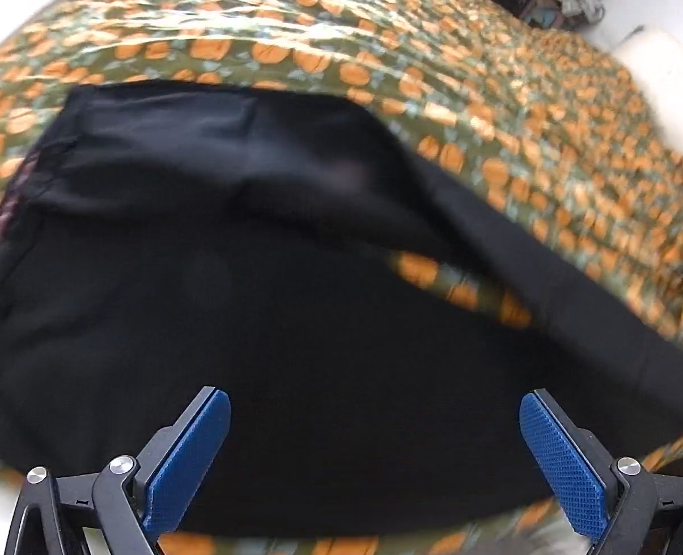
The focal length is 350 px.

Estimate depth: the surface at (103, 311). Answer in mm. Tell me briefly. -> It's about 189 mm away.
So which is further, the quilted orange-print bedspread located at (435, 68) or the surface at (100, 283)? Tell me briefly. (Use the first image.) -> I think the quilted orange-print bedspread located at (435, 68).
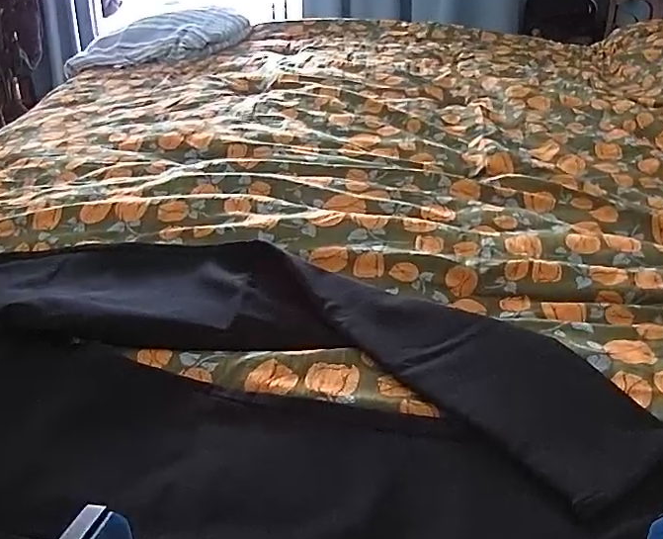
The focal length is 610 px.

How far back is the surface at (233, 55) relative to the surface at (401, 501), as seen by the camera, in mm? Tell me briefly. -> 1121 mm, approximately.
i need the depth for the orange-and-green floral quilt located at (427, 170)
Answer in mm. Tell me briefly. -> It's roughly 919 mm from the lens.
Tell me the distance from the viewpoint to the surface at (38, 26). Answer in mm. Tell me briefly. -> It's 2433 mm away.
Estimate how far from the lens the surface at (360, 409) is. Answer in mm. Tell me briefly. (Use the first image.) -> 224 mm or so.
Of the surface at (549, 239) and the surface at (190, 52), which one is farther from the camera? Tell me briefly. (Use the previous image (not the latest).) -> The surface at (549, 239) is further away.
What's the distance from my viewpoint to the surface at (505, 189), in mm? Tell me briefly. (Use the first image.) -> Estimated at 426 mm.
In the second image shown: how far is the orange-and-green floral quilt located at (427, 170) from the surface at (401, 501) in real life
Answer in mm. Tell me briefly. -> approx 616 mm
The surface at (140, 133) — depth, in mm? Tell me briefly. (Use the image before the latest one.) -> The depth is 250 mm.
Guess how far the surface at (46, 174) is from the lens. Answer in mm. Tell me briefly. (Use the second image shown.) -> It's 932 mm away.
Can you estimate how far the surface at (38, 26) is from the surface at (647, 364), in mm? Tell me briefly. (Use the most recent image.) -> Roughly 2827 mm in a straight line.
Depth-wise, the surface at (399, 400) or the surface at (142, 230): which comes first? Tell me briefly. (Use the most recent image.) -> The closer one is the surface at (399, 400).
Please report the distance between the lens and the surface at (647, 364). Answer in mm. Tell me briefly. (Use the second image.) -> Estimated at 503 mm.
